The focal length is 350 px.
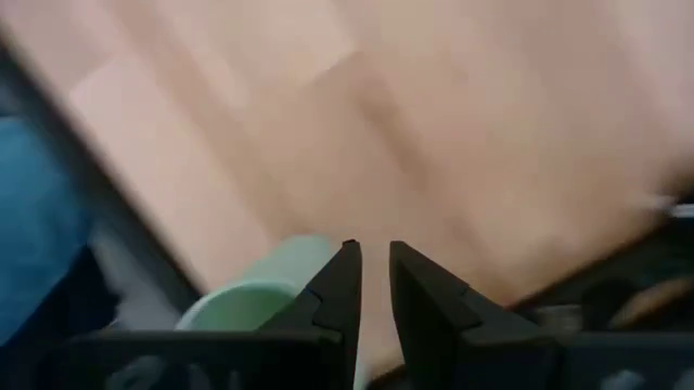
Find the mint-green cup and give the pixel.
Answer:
(255, 287)

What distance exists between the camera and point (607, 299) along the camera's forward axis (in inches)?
8.85

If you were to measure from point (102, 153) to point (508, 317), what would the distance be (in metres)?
0.28

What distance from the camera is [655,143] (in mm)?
223

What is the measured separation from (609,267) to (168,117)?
316mm

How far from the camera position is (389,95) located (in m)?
0.23

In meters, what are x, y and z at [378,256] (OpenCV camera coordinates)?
(0.024, 0.043, 0.254)

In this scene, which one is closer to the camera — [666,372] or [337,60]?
[666,372]

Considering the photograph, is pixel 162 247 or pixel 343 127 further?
pixel 162 247

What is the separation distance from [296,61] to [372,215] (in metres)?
0.11

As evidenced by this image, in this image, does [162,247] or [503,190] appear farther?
[162,247]

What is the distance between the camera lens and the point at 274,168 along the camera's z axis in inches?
9.63

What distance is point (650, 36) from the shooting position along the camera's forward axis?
8.21 inches

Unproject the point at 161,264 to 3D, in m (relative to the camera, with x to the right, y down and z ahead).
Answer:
(-0.139, 0.052, 0.263)

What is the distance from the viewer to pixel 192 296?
0.27 metres

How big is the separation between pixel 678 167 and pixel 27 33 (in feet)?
1.45

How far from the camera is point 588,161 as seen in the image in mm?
228

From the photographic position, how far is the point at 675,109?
0.22 meters
